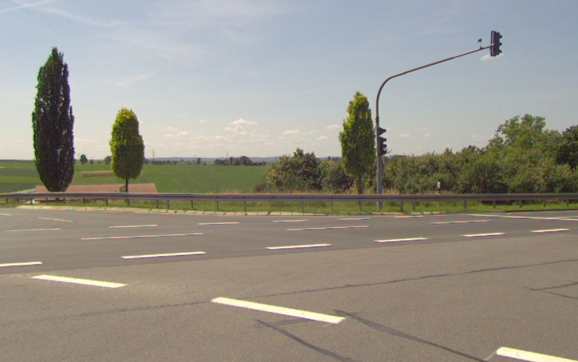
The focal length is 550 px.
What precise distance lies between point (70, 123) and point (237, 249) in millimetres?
34432

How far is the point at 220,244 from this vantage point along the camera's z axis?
1136 cm

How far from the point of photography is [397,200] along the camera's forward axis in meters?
25.5

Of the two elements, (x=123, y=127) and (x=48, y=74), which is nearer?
(x=123, y=127)

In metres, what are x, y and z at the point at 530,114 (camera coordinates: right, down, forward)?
(24.69, -6.60, 57.79)

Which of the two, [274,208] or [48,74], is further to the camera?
[48,74]

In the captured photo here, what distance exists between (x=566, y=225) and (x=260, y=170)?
27377mm

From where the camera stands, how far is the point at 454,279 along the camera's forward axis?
765cm

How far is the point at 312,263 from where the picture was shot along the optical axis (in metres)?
8.82

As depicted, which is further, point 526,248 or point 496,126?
point 496,126

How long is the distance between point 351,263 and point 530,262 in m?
2.93

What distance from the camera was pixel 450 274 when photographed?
7972mm

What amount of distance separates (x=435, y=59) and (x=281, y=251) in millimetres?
15137

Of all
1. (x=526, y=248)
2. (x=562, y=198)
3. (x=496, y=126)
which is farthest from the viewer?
(x=496, y=126)

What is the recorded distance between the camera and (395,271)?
811cm

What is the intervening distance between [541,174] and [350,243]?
30806 millimetres

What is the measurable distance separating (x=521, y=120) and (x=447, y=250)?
5189 cm

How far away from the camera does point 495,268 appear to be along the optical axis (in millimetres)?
8568

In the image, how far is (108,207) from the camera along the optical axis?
27.0 metres

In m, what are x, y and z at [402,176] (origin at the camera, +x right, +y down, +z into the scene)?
(7.32, -0.28, 35.96)

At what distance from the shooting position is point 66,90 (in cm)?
3996

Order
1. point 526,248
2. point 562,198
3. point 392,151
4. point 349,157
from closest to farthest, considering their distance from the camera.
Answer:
point 526,248, point 349,157, point 562,198, point 392,151

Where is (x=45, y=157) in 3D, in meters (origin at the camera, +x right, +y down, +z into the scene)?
(-18.05, -1.67, 39.23)
